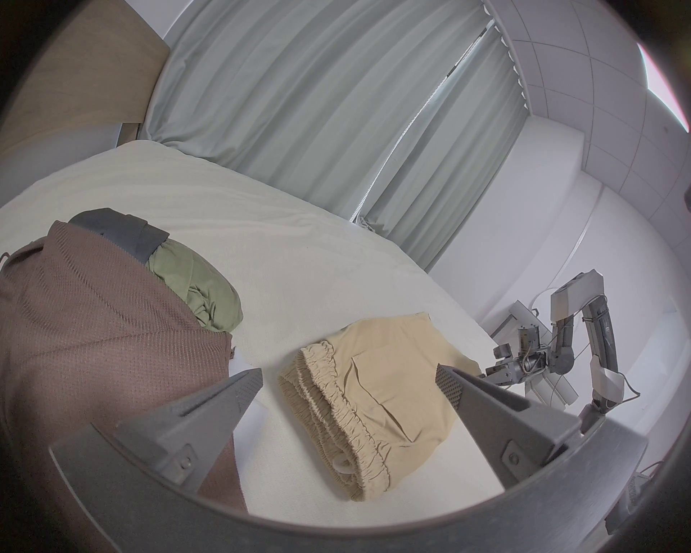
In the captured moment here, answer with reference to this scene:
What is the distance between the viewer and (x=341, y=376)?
0.18 meters

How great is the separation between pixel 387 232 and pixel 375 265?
1.01 meters

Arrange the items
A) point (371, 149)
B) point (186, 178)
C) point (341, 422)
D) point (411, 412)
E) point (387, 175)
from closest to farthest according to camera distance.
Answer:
point (341, 422) < point (411, 412) < point (186, 178) < point (371, 149) < point (387, 175)

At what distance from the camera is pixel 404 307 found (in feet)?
1.77

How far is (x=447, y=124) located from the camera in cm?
107.6

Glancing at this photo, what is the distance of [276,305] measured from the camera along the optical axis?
10.67 inches

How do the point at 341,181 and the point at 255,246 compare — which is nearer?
the point at 255,246

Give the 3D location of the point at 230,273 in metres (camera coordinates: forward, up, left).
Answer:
(0.265, 0.006, 0.179)

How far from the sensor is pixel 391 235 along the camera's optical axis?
67.20 inches

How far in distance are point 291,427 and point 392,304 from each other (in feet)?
1.34

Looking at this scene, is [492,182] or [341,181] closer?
[341,181]

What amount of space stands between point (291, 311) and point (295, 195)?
102.3cm

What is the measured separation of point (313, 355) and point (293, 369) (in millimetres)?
24

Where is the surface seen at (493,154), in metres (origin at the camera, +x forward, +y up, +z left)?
(1.455, 1.325, -1.608)

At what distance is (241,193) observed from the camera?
1.916 ft

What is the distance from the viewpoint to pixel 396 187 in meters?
1.32

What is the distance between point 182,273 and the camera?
0.16 m

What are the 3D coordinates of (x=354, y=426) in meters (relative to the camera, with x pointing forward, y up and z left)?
(0.132, -0.127, -0.008)

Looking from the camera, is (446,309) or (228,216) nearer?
(228,216)

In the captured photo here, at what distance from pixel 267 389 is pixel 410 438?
0.16m

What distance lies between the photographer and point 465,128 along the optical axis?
45.63 inches

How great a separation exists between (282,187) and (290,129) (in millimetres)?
335

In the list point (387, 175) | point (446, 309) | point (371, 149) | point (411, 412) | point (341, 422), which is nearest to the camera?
point (341, 422)
